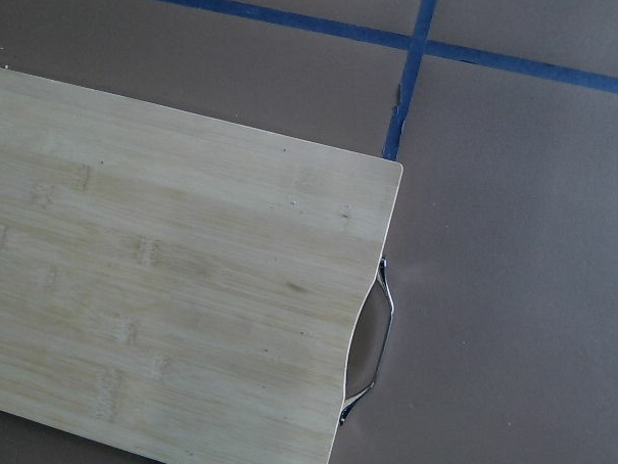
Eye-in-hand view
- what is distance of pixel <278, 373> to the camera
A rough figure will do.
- 13 inches
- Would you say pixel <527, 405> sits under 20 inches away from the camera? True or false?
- True
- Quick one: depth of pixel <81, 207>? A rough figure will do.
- 14 inches
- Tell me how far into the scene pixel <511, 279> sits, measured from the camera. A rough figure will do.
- 13 inches
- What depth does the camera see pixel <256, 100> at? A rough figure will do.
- 14 inches
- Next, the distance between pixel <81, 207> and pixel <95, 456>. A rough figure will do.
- 7 inches
